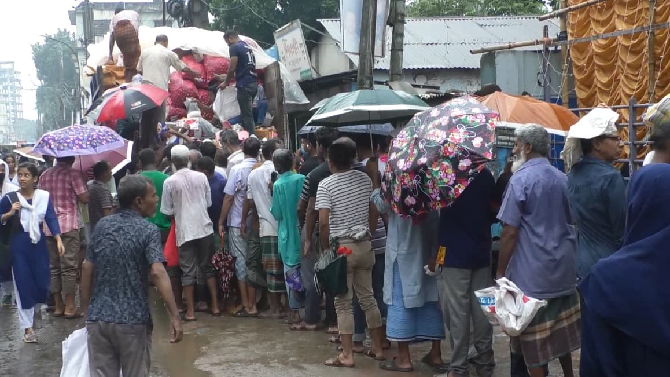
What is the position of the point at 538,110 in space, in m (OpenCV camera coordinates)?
(2.22, -0.85, 8.29)

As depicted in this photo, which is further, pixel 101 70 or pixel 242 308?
pixel 101 70

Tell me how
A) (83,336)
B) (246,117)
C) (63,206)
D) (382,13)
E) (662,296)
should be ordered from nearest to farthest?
(662,296), (83,336), (63,206), (382,13), (246,117)

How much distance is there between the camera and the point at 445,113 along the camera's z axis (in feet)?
18.7

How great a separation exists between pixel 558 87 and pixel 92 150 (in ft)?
30.6

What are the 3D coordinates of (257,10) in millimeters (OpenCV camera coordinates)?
(-2555, -5832, 24969)

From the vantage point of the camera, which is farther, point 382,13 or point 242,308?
point 382,13

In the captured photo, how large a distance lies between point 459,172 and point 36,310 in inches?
213

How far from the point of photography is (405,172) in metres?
5.69

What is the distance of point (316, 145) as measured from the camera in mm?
8531

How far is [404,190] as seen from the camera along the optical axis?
18.9ft

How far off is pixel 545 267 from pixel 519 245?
0.23 meters

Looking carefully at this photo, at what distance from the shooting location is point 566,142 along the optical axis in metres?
5.33

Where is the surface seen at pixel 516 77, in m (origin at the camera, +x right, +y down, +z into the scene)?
(3.46, -2.10, 14.45)

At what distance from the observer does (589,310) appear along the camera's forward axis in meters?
2.88

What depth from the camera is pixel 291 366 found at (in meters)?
6.81

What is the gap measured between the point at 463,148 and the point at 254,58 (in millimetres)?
8067

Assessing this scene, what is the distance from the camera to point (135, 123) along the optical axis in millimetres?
12430

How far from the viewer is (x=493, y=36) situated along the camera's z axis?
2005cm

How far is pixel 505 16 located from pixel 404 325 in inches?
680

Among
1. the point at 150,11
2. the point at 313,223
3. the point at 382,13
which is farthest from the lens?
the point at 150,11

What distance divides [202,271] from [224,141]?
1914 millimetres

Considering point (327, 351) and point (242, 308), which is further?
point (242, 308)
